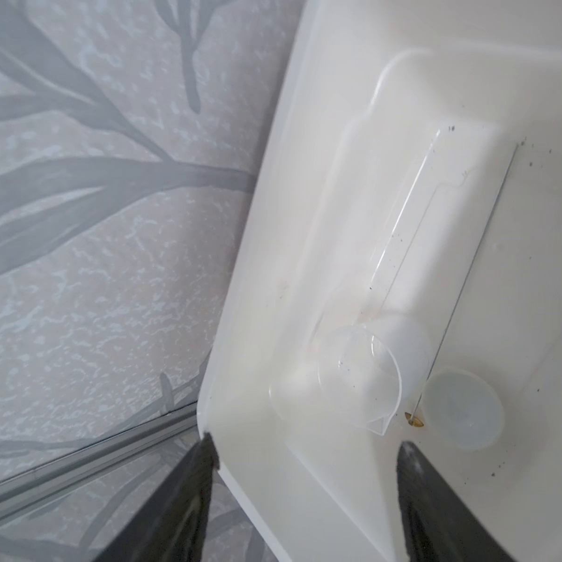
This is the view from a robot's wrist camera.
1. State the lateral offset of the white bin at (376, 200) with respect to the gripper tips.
right: 6.7 cm
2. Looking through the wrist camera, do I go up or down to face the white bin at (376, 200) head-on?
up
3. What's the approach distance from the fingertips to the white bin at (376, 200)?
21.8 cm
